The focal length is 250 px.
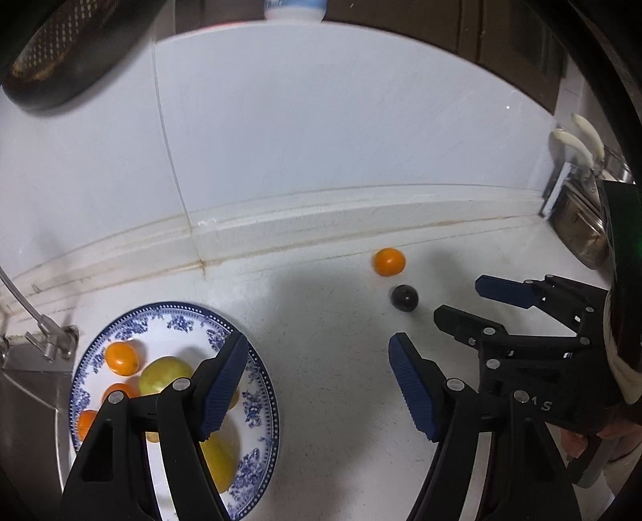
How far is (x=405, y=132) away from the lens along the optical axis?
0.23m

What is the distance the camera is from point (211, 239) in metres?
0.25

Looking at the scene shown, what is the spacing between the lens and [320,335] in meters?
0.21

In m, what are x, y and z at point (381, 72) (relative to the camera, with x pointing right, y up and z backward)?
(0.061, 0.193, -0.174)

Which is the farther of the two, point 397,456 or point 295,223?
point 295,223

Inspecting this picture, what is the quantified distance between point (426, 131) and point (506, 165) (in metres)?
0.21

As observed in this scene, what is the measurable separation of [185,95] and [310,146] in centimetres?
13.1

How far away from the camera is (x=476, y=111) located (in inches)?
8.62

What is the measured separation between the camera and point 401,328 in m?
0.22

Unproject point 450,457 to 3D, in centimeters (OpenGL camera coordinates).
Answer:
(3.4, -4.8, -4.3)

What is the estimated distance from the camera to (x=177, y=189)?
0.683 ft

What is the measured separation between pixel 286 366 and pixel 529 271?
0.38 meters

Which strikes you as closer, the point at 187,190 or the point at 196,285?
the point at 187,190

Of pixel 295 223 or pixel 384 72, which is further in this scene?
pixel 295 223

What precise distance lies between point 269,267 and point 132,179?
0.589 ft

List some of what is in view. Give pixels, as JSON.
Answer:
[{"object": "sink", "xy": [24, 400]}]

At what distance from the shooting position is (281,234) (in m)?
0.27

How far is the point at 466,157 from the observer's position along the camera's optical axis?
274 millimetres
